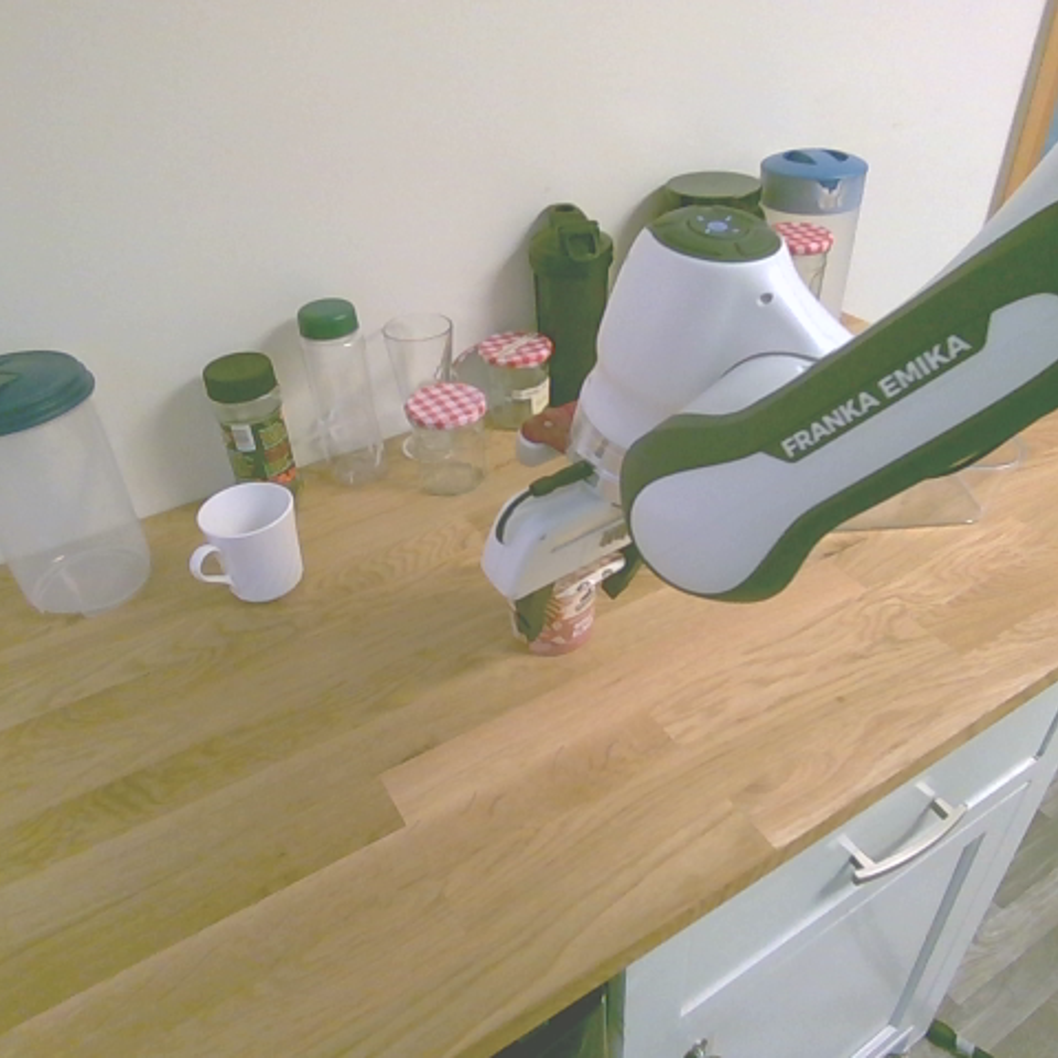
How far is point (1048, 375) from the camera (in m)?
0.302
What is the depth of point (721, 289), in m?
0.440
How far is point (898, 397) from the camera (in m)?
0.333
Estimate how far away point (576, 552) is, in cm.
59.5
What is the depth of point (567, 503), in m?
0.553
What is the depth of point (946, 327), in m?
0.313
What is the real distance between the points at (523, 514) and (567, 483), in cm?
3.4
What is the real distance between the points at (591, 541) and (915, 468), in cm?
27.9
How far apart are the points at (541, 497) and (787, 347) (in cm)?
16.9
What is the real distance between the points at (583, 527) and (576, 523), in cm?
1.9
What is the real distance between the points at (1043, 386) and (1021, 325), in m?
0.023
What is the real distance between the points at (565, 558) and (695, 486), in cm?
20.6
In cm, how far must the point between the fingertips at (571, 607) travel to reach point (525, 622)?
5.1
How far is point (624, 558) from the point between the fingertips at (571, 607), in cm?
6.0
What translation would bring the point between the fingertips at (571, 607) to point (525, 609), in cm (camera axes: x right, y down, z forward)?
-3.8, -0.3, -4.8
